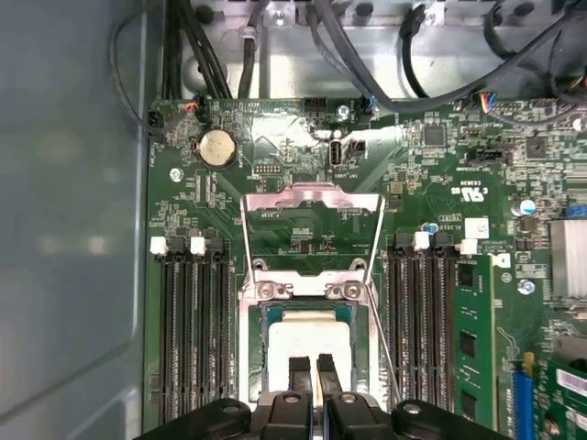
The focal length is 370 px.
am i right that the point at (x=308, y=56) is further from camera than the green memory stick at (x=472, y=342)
Yes.
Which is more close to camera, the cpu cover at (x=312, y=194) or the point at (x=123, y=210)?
The cpu cover at (x=312, y=194).
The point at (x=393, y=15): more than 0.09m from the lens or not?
Yes.
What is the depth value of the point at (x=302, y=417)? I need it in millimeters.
98mm.
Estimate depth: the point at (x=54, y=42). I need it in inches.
5.1in.
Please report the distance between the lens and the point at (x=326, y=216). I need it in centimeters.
20.3cm.
